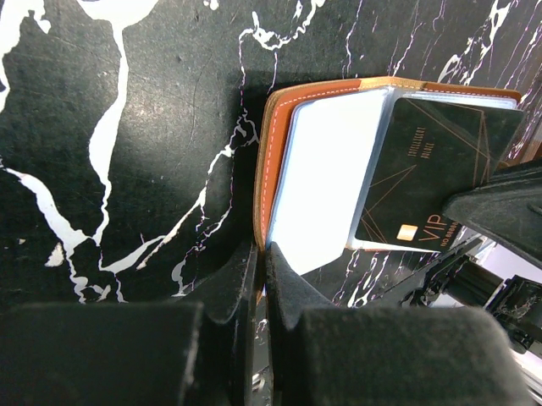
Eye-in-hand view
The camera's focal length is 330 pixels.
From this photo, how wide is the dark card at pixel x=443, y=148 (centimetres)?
About 5.1 centimetres.

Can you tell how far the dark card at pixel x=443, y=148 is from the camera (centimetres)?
Depth: 15.7 centimetres.

